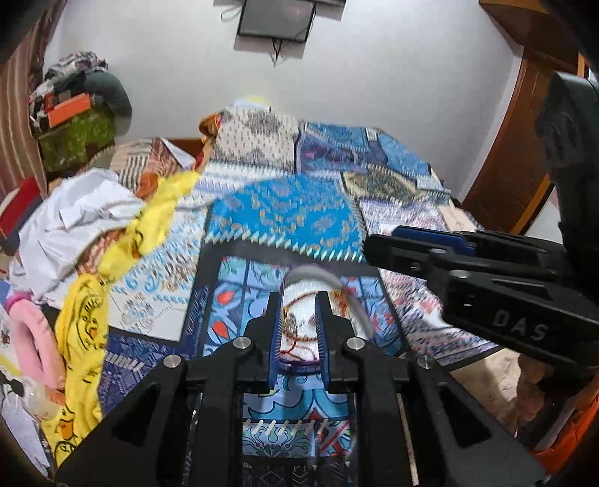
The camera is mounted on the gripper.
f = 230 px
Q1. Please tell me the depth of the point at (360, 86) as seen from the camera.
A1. Approx. 47.5 in.

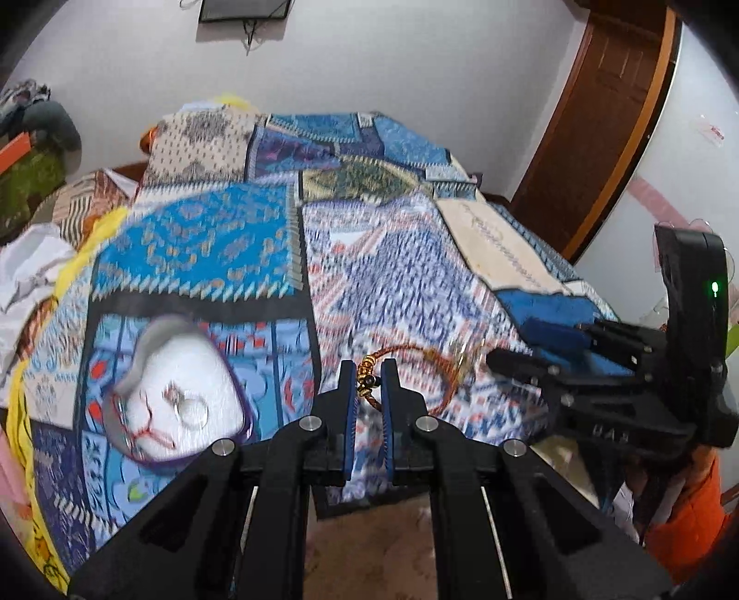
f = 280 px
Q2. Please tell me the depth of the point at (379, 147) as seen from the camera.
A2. Approx. 25.7 in.

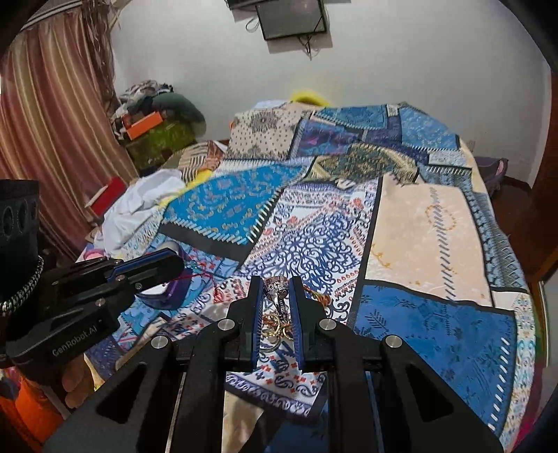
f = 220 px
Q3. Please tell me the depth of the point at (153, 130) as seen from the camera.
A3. Approx. 50.1 in.

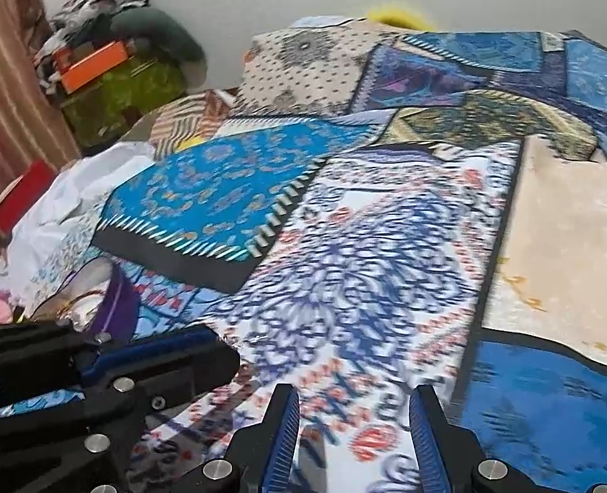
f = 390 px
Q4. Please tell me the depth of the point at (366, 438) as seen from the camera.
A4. Approx. 4.8 in.

